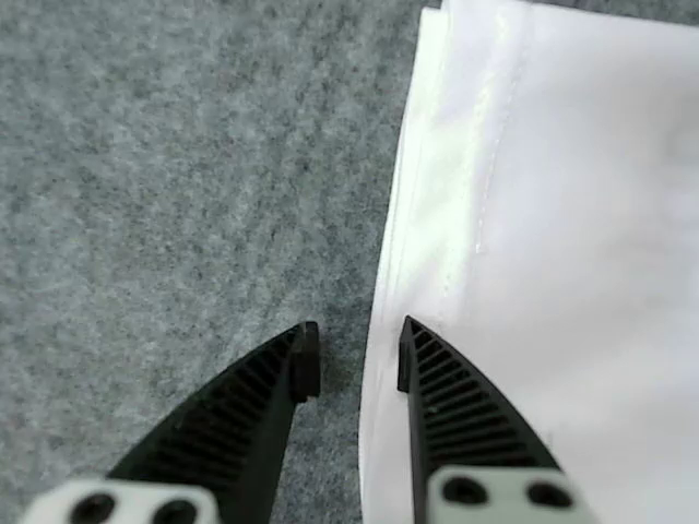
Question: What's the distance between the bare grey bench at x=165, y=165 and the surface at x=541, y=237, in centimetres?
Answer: 10.2 centimetres

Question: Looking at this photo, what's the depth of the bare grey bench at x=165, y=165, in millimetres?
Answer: 135 millimetres

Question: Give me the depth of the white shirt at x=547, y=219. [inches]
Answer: 5.2 inches

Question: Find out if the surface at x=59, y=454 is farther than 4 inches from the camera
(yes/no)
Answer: Yes

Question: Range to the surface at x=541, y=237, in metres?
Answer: 0.132 metres

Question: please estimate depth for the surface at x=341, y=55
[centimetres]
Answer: 12.9 centimetres

